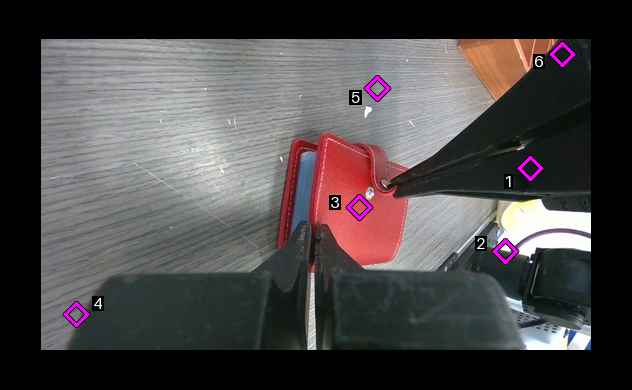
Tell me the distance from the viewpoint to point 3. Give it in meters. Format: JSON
{"value_m": 0.169}
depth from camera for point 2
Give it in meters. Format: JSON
{"value_m": 0.393}
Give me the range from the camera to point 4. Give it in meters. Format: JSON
{"value_m": 0.099}
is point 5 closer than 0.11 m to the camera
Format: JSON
{"value": false}
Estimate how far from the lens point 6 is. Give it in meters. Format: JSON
{"value_m": 0.086}
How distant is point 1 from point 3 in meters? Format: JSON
{"value_m": 0.086}
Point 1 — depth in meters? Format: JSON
{"value_m": 0.107}
